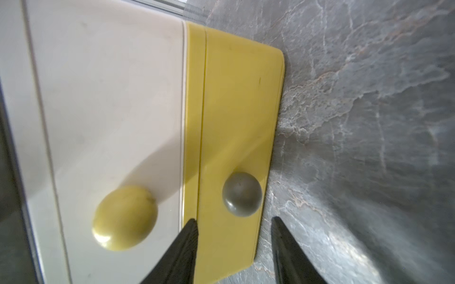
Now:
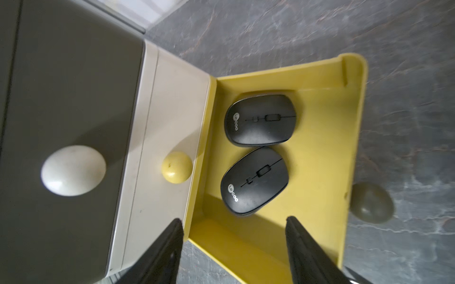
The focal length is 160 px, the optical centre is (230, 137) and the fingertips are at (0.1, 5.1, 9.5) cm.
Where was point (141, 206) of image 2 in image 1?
[88, 270]
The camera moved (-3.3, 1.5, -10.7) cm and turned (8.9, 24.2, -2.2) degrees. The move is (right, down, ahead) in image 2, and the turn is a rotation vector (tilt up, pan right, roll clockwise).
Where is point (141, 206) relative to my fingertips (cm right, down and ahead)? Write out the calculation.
Match in image 1: (88, 270)
Lens distortion: small
Corrected for the turn = (88, 270) rotated by (-8.9, -24.2, 2.2) degrees = (-248, 489)
Disparity in x = -248 − 141 = -389 px
Pixels from centre = -248 − 230 = -478 px
Depth = (focal length × move right − pixels from centre × move ahead) ÷ disparity = (160 × (-3.3) − (-478) × (-10.7)) ÷ (-389) = (-528 − 5114.6) ÷ (-389) = -5642.6 ÷ (-389) = 14.5 cm
Right of the camera ≈ -8.1 cm
Down from the camera ≈ 5.8 cm
Offset = (right, down, depth) − fingertips = (-8.1, 5.8, 14.5) − (0.1, 5.1, 9.5) = (-8.2, 0.7, 5.0) cm
Between the fingers? no
